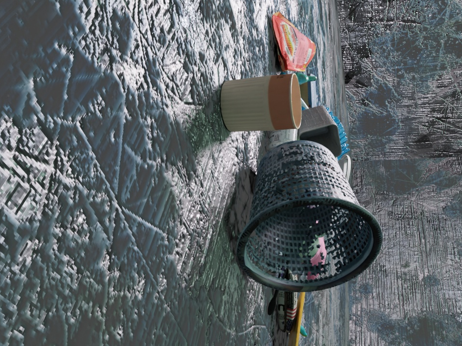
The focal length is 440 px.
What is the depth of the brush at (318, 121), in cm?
111.7
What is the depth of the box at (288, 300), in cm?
92.9
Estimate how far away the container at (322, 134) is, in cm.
103.4
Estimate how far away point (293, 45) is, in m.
1.008
